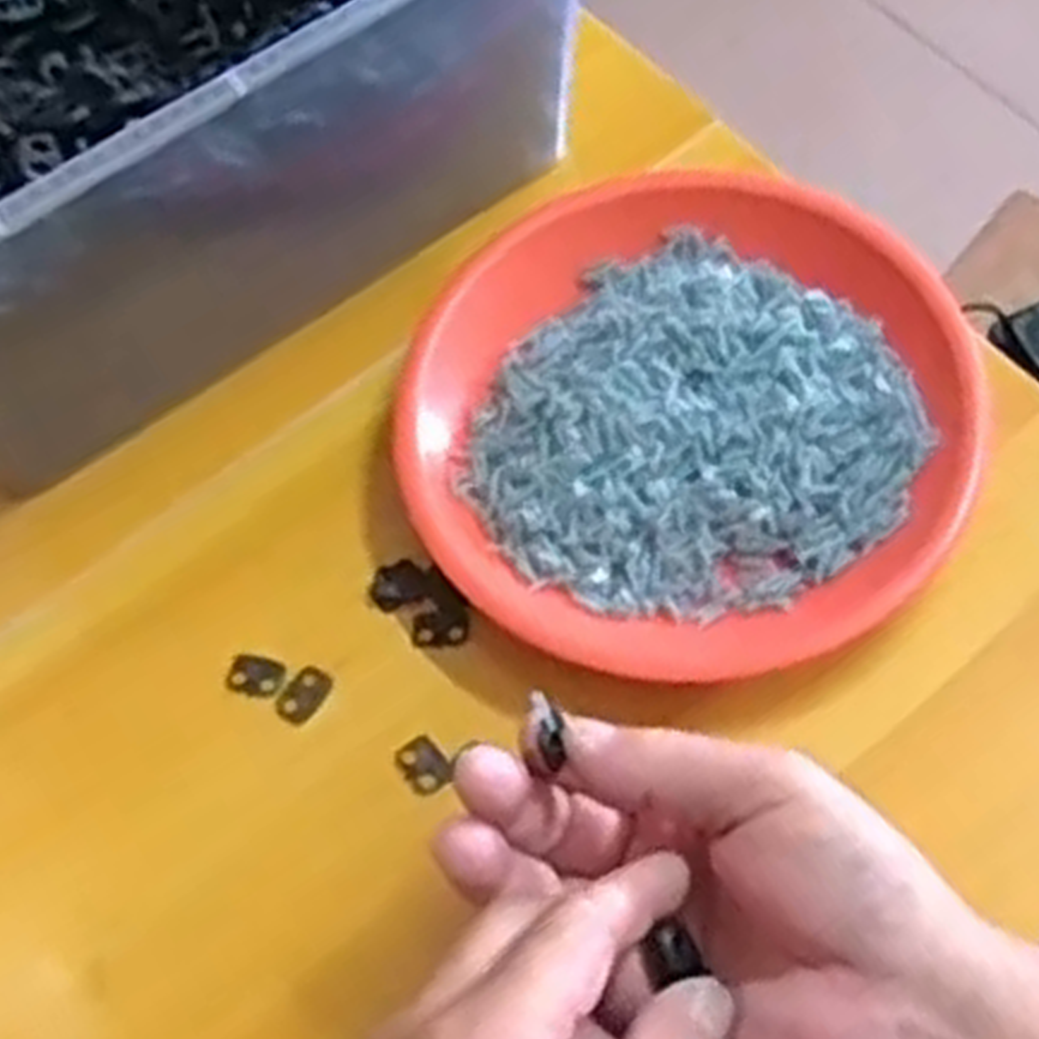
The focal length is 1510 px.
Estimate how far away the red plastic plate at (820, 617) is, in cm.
51.5
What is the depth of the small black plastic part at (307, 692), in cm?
48.8
